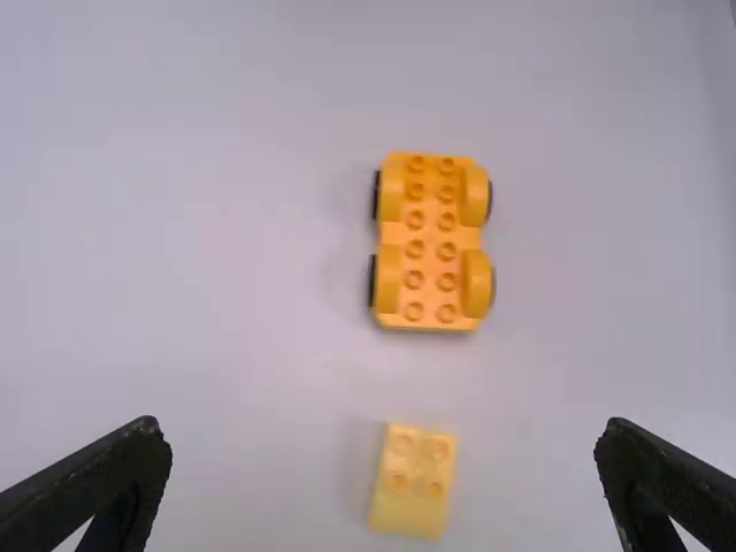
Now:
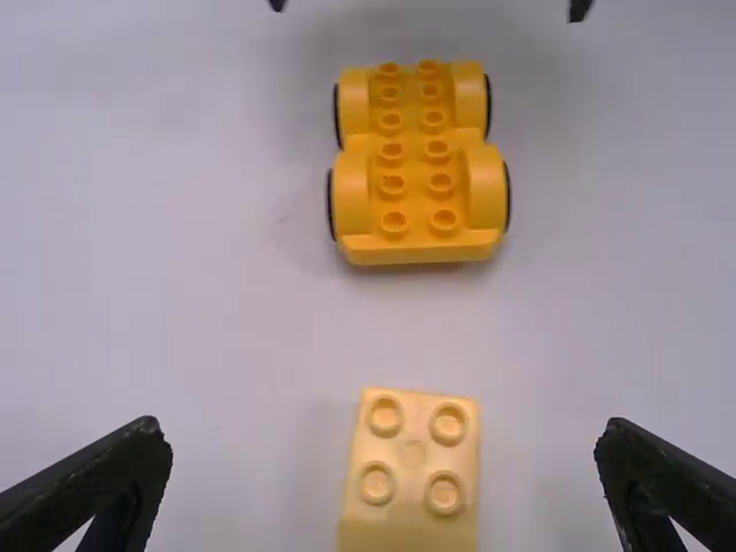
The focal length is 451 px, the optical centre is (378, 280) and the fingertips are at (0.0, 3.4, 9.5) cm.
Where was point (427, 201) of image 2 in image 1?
[437, 292]
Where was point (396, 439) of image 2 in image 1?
[408, 457]
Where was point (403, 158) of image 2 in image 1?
[423, 253]
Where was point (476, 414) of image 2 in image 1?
[454, 445]
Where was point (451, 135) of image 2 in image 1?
[458, 233]
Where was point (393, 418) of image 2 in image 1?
[408, 445]
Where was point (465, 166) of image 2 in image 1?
[466, 274]
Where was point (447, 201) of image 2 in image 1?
[451, 293]
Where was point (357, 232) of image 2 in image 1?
[389, 312]
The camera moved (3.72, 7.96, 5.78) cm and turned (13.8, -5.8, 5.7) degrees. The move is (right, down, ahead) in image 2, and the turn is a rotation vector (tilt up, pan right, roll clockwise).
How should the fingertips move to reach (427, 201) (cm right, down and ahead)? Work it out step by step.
In image 1: (437, 292)
Lens distortion: small
Corrected for the turn = (437, 292) rotated by (-13.8, 5.8, -5.7) degrees = (494, 396)
Parallax in y = 396 - 201 = 195 px
Pixels from centre = 396 - 280 = 116 px
Depth = (focal length * move down - pixels from centre * move ahead) / parallax = (451 * 7.96 - 116 * 5.78) / 195 = (3589.96 - 670.48) / 195 = 2919.48 / 195 = 15.0 cm
Right of the camera = (x - centre x) * depth / focal length = (427 - 378) * 15.0 / 451 = 1.6 cm
Down from the camera = (y - centre y) * depth / focal length = (201 - 280) * 15.0 / 451 = -2.6 cm
From the fingertips = (right, down, depth) - fingertips = (1.6, -2.6, 15.0) - (0.0, 3.4, 9.5) = (1.6, -6.0, 5.5) cm
If I closed now, would that point be between the fingertips? no
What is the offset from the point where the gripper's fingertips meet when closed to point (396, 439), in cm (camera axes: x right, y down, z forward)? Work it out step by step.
In image 1: (408, 457)
Lens distortion: small
Corrected for the turn = (408, 457) rotated by (-13.8, 5.8, -5.7) degrees = (488, 595)
Parallax in y = 595 - 439 = 156 px
Pixels from centre = 595 - 280 = 315 px
Depth = (focal length * move down - pixels from centre * move ahead) / parallax = (451 * 7.96 - 315 * 5.78) / 156 = (3589.96 - 1820.7) / 156 = 1769.26 / 156 = 11.3 cm
Right of the camera = (x - centre x) * depth / focal length = (396 - 378) * 11.3 / 451 = 0.5 cm
Down from the camera = (y - centre y) * depth / focal length = (439 - 280) * 11.3 / 451 = 4.0 cm
From the fingertips = (right, down, depth) - fingertips = (0.5, 4.0, 11.3) - (0.0, 3.4, 9.5) = (0.5, 0.6, 1.8) cm
If I closed now, would that point be between the fingertips? maybe
